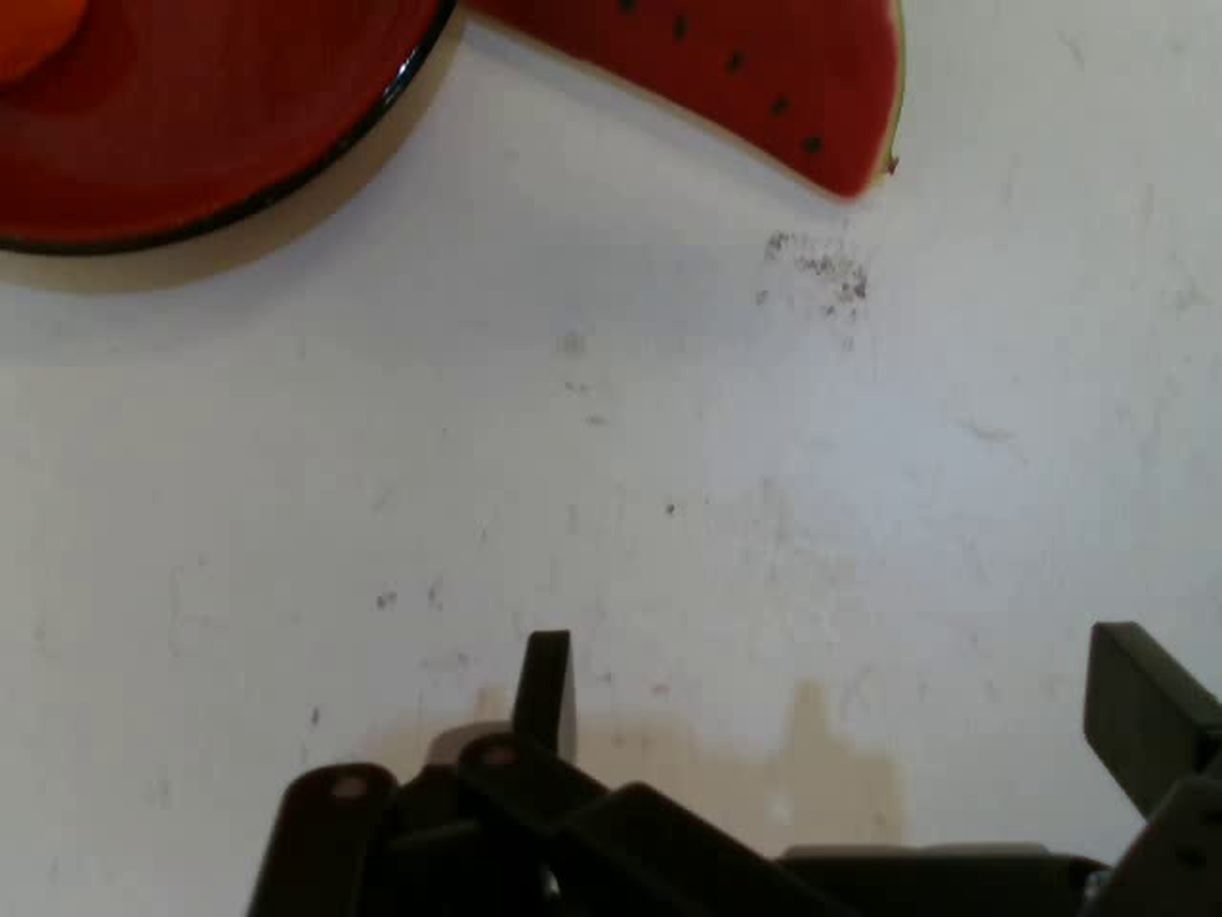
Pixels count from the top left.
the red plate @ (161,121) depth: 0.387 m
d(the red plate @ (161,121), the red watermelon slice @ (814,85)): 0.214 m
